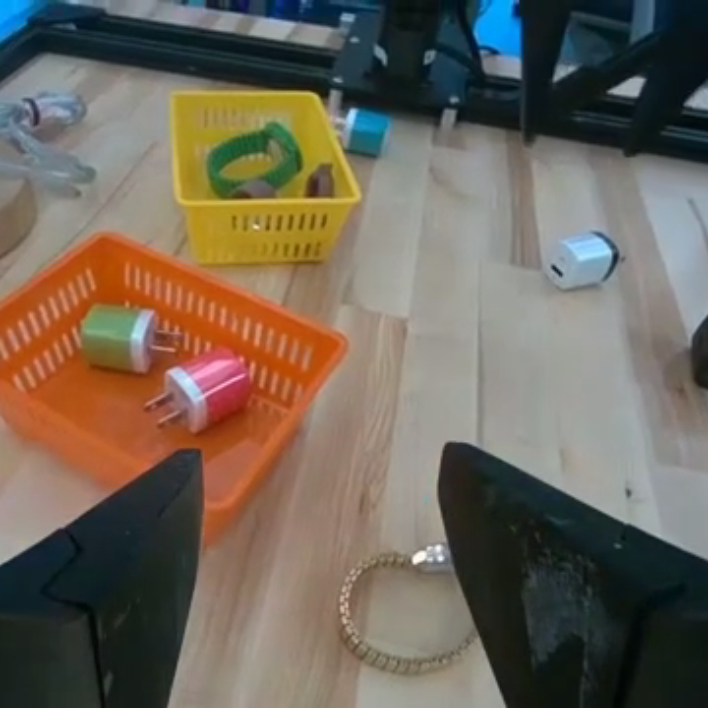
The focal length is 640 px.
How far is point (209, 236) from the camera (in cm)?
40.2
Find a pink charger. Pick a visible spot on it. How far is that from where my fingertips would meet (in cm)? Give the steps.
Where the fingertips would meet: at (330, 471), depth: about 11.0 cm
Pink charger: at (209, 386), depth: about 31.2 cm
Forward = object depth - fingertip depth = 31.2 - 11.0 = 20.2 cm
Right of the fingertips: about -4.0 cm
Down from the fingertips: about -0.6 cm
Total distance = sqrt(forward^2 + right^2 + down^2) = sqrt(20.2^2 + (-4.0)^2 + (-0.6)^2) = 20.6 cm
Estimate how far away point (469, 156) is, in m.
0.56
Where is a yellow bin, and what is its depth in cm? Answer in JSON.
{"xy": [282, 229], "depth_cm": 40.4}
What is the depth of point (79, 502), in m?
0.30
